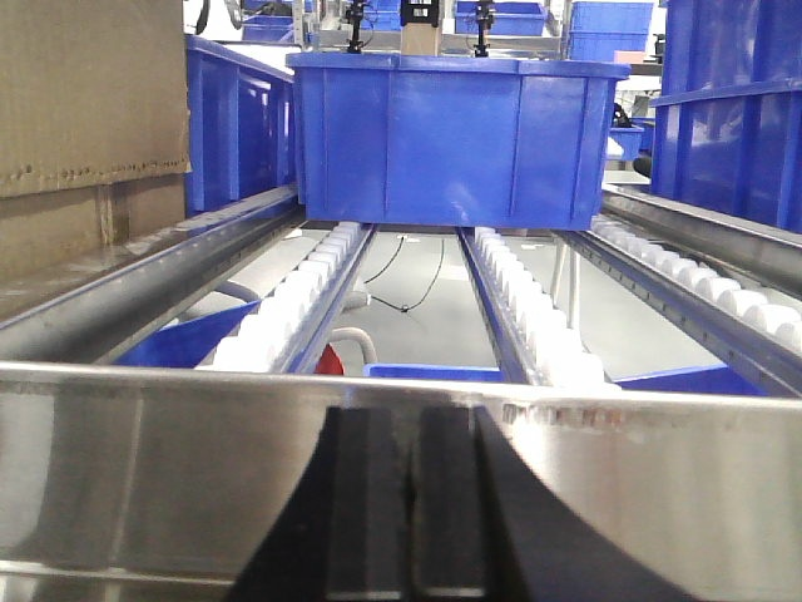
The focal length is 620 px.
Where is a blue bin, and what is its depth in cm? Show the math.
Position in the image: (439, 141)
Opposite edges: (299, 135), (604, 147)
Span in pixels = √((604 − 299)² + (147 − 135)²) = 305 px
True span ≈ 33.1 cm
Depth = focal length × true span / span in pixels = 620 × 33.1 / 305 = 67.3 cm
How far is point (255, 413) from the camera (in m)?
0.192
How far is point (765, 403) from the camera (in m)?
0.186
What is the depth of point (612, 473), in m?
0.187
